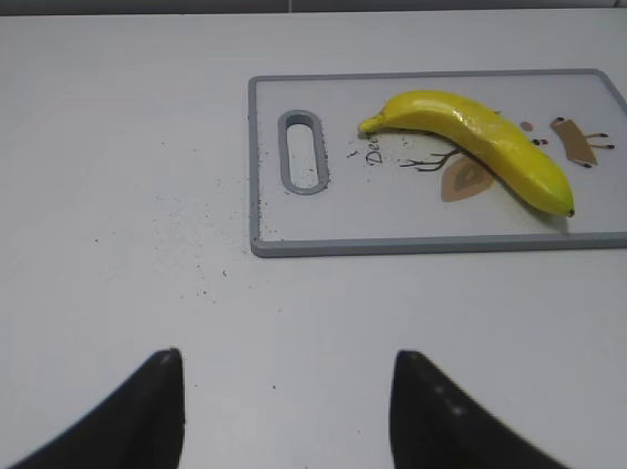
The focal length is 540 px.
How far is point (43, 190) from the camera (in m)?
0.469
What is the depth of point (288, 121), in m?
0.511
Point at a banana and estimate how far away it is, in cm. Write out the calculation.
Location: (452, 115)
Opposite edges: (388, 103), (568, 182)
Size in the image = √((568 − 388)² + (182 − 103)²) = 197 px
True size ≈ 16.0 cm
Distance = focal length × true size / size in the image = 540 × 16.0 / 197 = 43.9 cm
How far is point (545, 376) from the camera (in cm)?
34.8
